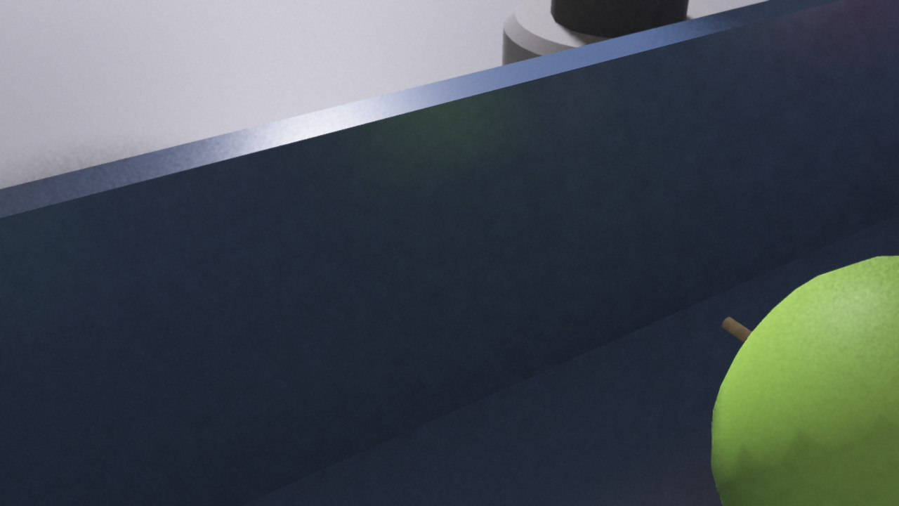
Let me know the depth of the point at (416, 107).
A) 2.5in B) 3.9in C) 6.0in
C) 6.0in
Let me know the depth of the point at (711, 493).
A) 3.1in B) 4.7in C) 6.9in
C) 6.9in
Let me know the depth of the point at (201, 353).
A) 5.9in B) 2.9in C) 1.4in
A) 5.9in
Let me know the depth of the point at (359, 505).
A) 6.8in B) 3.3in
A) 6.8in
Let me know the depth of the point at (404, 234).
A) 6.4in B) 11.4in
A) 6.4in
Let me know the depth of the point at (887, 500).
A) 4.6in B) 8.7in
A) 4.6in
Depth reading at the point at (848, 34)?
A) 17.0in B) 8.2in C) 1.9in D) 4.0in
B) 8.2in
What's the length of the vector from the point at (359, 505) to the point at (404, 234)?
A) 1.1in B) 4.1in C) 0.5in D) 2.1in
D) 2.1in
